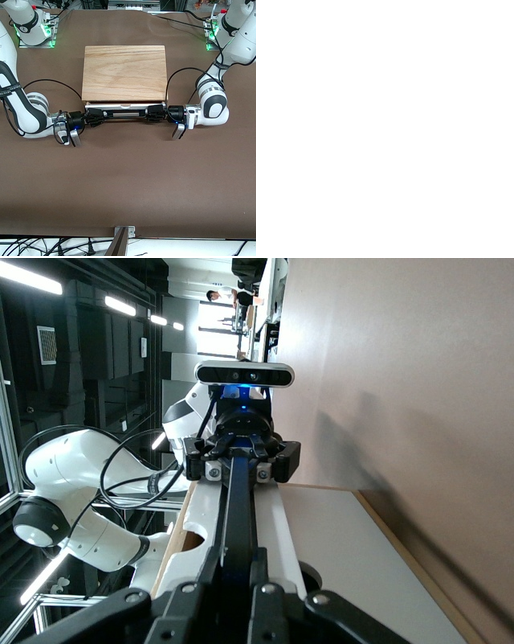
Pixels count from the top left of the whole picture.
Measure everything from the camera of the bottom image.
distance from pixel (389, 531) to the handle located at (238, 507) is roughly 7.8 in
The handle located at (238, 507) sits 7.1 in from the camera.
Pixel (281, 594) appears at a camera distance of 4.5 in.
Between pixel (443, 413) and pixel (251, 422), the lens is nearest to pixel (443, 413).
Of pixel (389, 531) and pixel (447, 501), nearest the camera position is pixel (447, 501).
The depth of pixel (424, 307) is 11.3 in.
